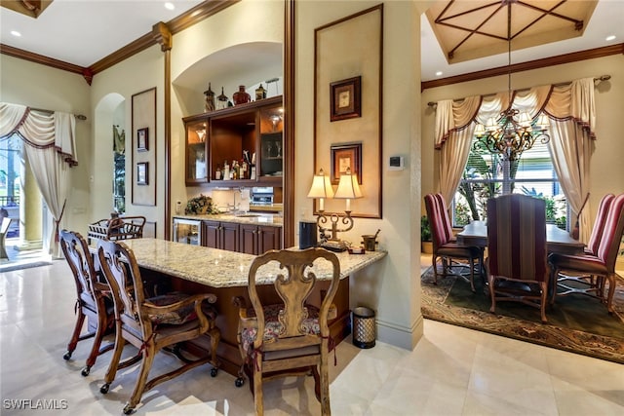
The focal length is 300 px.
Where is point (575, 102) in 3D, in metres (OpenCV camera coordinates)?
(4.21, -1.68, 4.80)

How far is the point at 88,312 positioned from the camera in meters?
2.37

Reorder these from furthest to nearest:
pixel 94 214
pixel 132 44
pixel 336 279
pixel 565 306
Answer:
pixel 94 214 > pixel 132 44 > pixel 565 306 > pixel 336 279

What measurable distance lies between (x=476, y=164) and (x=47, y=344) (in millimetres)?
6778

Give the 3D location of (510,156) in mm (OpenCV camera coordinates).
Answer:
(2904, -756, 4398)

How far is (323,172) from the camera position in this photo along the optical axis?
2887 mm

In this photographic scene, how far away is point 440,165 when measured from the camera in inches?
241

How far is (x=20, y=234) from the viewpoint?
5.70 metres

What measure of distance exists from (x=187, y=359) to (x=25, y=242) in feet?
18.7

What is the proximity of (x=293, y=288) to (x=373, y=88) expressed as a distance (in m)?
1.97

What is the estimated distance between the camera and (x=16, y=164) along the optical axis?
216 inches

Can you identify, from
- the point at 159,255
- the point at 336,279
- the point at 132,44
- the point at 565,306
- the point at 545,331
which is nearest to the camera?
the point at 336,279

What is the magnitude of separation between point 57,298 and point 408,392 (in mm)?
4115

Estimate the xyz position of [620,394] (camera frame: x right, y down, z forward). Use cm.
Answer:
(201, 121, 195)

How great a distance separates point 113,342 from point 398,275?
2.40m

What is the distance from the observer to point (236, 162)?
4.46 metres

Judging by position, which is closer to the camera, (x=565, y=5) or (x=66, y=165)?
(x=565, y=5)

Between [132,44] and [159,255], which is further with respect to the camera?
[132,44]

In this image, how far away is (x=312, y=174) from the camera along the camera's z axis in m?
3.01

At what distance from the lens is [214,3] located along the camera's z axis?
3.82 metres

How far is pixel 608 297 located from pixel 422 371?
2.52 meters

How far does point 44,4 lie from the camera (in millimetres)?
4039

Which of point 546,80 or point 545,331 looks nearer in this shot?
point 545,331
